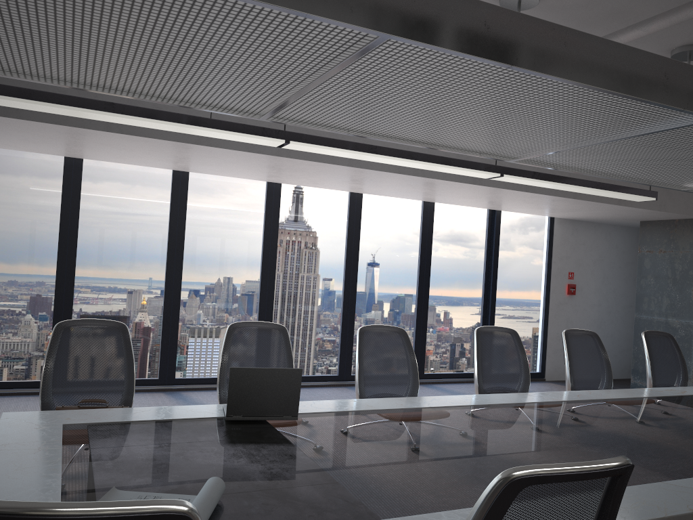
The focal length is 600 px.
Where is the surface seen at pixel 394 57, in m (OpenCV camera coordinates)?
(0.17, -0.72, 2.13)

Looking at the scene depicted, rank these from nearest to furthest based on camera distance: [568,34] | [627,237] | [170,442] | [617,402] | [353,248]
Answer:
[568,34] < [170,442] < [617,402] < [353,248] < [627,237]

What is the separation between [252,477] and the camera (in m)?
2.26

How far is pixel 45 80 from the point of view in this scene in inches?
105

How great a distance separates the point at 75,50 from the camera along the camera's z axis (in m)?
2.28

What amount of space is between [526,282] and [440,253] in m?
1.60

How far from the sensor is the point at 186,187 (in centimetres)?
709

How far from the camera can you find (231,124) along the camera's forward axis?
14.0 feet

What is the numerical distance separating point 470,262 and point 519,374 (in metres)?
4.27

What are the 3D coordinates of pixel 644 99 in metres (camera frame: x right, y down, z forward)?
(1.18, -0.63, 2.37)

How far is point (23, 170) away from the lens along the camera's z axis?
6377mm

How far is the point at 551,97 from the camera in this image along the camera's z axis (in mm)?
2490

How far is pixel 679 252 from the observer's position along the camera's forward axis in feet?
27.4

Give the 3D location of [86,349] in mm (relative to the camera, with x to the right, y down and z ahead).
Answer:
(-1459, 499, 3365)

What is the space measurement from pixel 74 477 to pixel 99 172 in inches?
205

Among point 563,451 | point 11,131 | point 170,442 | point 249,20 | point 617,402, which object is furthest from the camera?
point 11,131

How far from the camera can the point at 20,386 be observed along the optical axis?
20.9ft

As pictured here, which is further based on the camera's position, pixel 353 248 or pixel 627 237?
pixel 627 237

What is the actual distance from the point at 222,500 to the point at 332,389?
5.69 meters

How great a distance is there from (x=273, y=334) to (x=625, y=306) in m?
8.06

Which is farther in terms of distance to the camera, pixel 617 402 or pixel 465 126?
pixel 617 402

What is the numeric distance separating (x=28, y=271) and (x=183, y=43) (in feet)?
17.1

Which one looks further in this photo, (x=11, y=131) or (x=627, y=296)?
(x=627, y=296)
